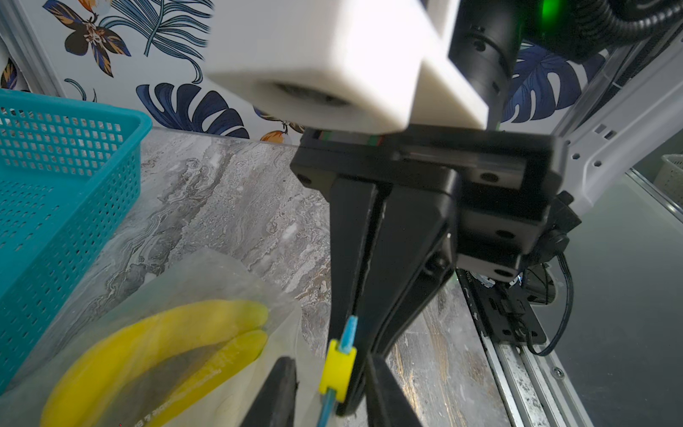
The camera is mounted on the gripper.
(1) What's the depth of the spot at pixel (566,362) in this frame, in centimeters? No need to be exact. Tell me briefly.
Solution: The camera sees the spot at pixel (566,362) at a depth of 35 cm.
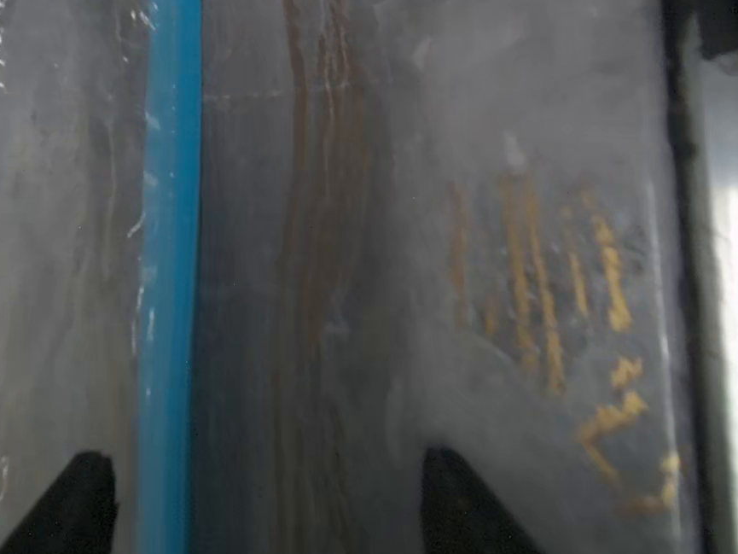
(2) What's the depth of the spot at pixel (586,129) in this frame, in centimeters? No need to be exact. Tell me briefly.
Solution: The camera sees the spot at pixel (586,129) at a depth of 10 cm.
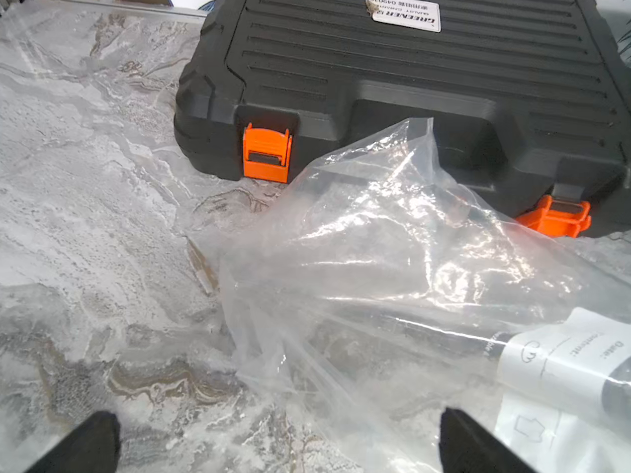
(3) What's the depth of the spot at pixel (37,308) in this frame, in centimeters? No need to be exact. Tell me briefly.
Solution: The camera sees the spot at pixel (37,308) at a depth of 22 cm.
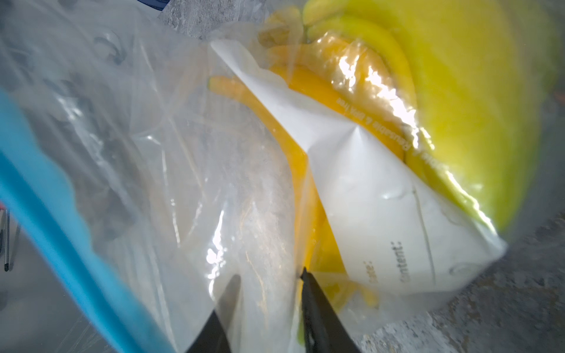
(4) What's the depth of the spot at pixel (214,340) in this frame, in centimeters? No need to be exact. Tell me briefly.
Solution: The camera sees the spot at pixel (214,340) at a depth of 6 cm.
